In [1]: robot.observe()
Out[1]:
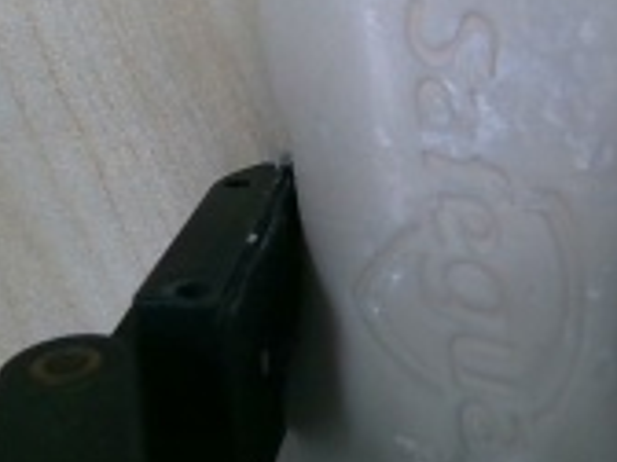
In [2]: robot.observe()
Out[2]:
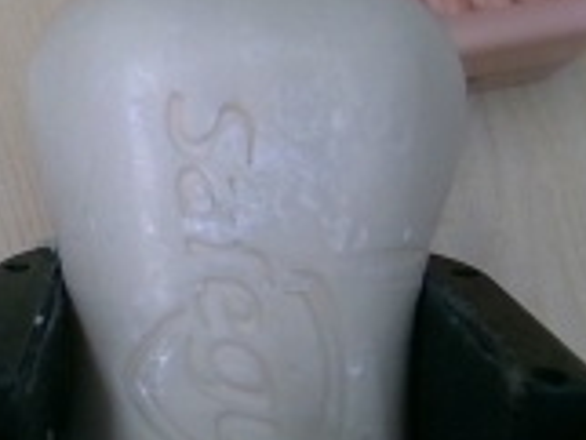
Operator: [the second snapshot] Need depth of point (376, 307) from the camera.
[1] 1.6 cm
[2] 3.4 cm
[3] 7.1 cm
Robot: [3]
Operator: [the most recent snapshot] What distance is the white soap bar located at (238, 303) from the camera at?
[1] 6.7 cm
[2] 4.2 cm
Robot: [1]
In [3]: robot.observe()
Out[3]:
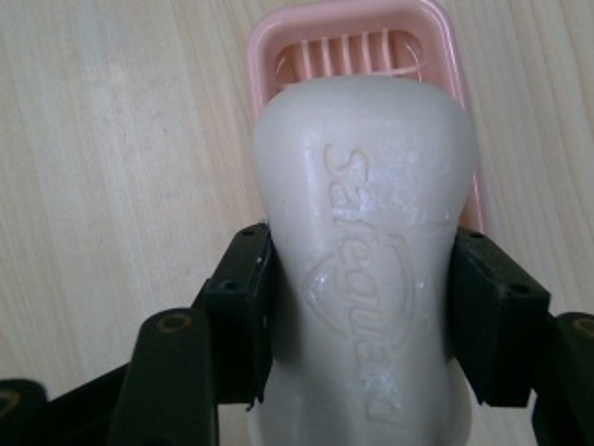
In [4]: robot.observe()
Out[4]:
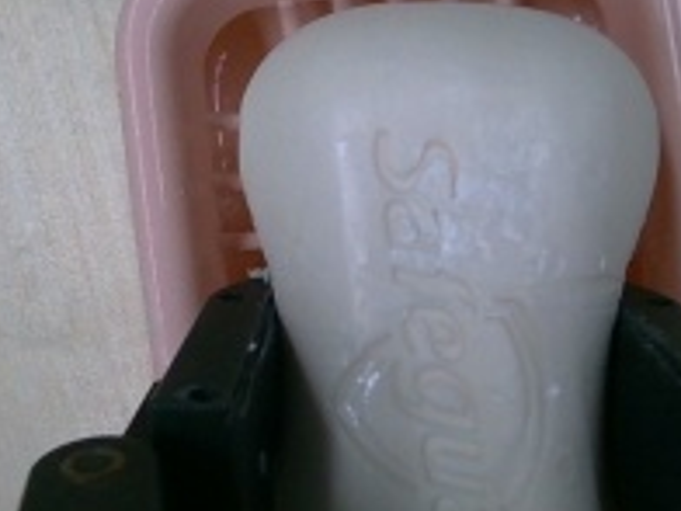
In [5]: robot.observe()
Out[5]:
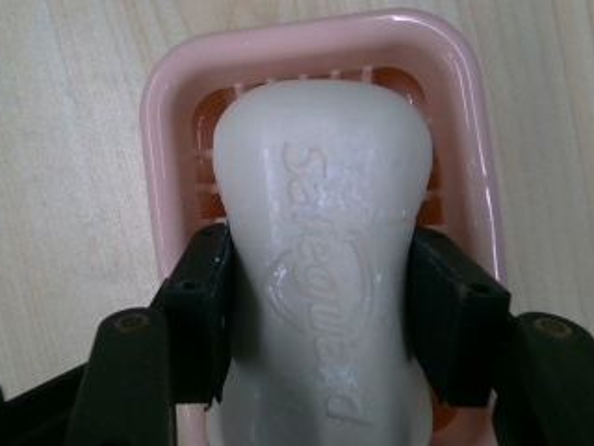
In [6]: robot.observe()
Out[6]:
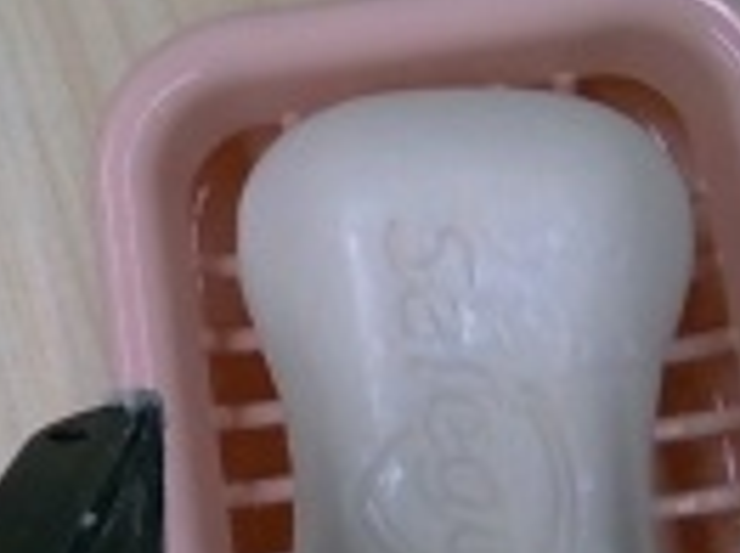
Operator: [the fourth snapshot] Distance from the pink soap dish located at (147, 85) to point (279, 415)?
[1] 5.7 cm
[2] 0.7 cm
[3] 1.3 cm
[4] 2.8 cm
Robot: [1]
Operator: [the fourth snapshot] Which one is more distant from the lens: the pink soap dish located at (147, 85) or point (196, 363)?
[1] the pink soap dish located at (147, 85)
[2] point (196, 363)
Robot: [1]
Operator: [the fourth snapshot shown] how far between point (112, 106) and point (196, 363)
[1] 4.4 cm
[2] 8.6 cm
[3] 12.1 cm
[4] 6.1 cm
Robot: [2]
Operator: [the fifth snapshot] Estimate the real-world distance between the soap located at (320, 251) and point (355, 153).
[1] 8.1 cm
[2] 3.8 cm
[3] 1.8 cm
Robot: [3]
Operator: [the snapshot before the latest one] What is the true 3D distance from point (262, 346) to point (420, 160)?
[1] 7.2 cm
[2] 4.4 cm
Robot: [2]
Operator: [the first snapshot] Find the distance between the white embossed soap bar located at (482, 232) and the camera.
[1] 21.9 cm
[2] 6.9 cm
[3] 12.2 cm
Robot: [2]
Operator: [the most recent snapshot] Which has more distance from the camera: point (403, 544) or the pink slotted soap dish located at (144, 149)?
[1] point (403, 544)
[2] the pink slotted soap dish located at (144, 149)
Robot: [2]
